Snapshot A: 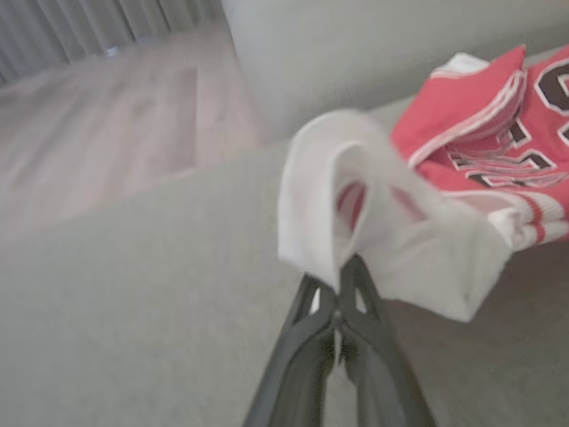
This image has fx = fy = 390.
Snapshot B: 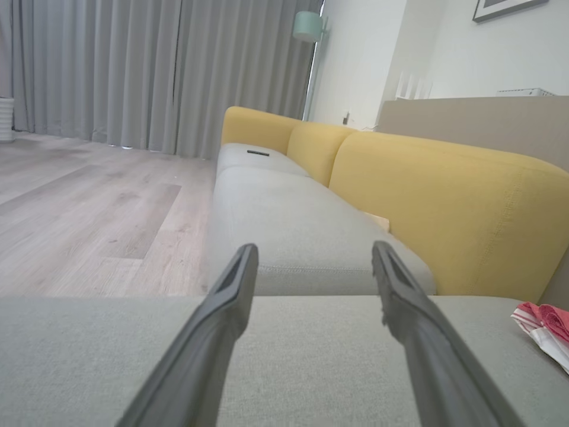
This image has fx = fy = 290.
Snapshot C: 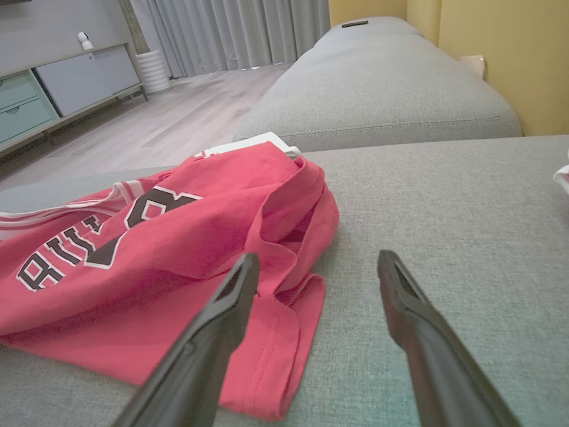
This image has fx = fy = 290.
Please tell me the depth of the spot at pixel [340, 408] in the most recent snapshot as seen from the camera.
0.12 meters
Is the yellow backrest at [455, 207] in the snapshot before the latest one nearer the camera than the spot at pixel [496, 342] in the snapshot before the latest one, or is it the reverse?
the spot at pixel [496, 342] in the snapshot before the latest one
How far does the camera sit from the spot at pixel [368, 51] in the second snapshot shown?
2.13 meters
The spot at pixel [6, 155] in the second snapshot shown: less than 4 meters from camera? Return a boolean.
true
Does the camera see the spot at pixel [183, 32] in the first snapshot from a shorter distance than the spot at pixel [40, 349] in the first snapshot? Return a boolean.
false
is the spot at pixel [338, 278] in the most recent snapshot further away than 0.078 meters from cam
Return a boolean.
true
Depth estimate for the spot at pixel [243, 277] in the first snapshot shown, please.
0.24 meters
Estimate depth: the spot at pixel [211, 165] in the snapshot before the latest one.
3.33 meters
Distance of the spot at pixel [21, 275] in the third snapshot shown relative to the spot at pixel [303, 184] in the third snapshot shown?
0.24 meters
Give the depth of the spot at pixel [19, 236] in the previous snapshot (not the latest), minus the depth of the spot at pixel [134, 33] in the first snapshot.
-2.21 meters
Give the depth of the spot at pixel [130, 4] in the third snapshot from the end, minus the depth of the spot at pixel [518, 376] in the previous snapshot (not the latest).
2.97 meters
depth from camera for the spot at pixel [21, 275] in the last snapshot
0.24 meters
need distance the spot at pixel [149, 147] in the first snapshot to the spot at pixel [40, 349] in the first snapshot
1.33 meters
